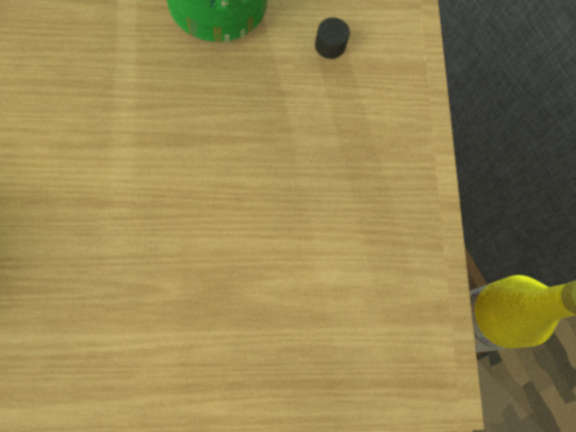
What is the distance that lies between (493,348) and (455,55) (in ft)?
1.653

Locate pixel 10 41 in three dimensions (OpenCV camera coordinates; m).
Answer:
(-0.142, -0.089, 0.278)

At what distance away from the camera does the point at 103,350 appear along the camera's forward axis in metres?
0.240

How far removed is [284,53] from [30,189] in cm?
14.4

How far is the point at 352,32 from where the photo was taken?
296mm

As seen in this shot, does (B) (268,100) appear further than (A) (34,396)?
Yes

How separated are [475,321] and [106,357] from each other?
1.577ft

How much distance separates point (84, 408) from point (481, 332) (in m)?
0.490

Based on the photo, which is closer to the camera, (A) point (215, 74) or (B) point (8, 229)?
(B) point (8, 229)

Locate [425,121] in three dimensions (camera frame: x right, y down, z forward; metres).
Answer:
(0.072, -0.049, 0.285)

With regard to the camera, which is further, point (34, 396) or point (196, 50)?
point (196, 50)

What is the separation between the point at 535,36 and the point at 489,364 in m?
0.937

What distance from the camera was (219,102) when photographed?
10.95 inches

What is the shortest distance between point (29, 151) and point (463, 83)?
0.804 meters

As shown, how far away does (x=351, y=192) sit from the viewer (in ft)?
0.886

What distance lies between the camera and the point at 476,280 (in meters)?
0.785

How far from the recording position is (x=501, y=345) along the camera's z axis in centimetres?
60.4

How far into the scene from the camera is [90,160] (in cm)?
26.4

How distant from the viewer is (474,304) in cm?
62.2

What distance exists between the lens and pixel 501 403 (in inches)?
54.28

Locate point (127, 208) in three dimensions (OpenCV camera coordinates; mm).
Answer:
(-76, -3, 258)
